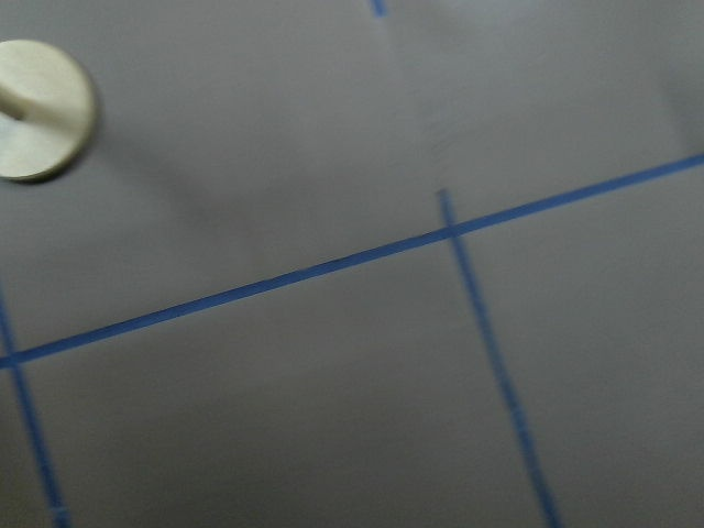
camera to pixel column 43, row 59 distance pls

About 18 inches.

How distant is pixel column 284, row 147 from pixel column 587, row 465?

About 15 inches.

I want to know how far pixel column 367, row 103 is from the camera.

About 18 inches.

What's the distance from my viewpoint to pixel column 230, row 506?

About 17 inches.

